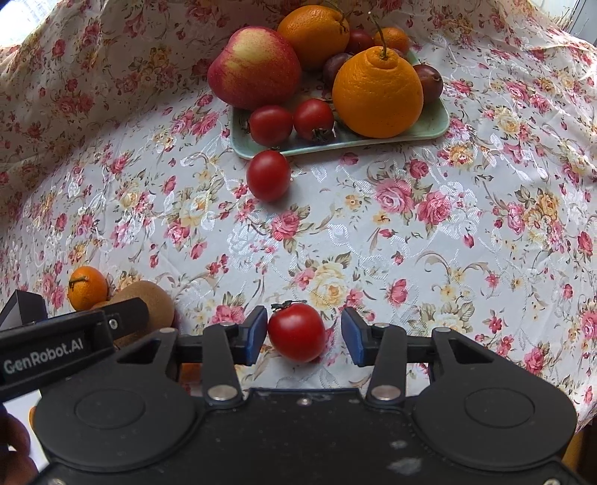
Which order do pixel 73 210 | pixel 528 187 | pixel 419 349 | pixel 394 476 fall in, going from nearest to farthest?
1. pixel 394 476
2. pixel 419 349
3. pixel 528 187
4. pixel 73 210

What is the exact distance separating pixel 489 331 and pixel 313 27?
0.878 feet

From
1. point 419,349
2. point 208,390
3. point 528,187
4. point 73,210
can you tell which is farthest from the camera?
point 73,210

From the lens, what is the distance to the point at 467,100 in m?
0.21

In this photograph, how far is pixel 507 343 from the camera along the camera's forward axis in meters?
0.15

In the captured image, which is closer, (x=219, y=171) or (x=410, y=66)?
(x=410, y=66)

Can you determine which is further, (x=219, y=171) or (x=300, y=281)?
(x=219, y=171)

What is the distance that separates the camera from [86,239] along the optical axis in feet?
0.70

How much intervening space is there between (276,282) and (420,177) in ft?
0.42

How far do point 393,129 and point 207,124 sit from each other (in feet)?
0.54

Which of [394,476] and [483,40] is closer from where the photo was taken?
[394,476]

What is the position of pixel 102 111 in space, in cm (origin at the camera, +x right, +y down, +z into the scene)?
(-24.5, -16.1, 23.9)

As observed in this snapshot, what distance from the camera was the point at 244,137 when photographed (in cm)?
21.3

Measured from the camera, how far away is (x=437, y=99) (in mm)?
198

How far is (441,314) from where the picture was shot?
0.16 m

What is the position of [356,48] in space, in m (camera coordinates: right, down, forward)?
(0.046, -0.182, 0.208)

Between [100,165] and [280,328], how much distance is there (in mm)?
276

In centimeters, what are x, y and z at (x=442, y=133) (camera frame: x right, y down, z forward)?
(10.8, -8.9, 19.0)

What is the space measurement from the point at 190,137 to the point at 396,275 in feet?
0.69

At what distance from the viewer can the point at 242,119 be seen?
8.55 inches

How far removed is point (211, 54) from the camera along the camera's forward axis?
226mm

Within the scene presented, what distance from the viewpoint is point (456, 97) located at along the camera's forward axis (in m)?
0.21

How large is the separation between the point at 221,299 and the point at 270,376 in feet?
0.20
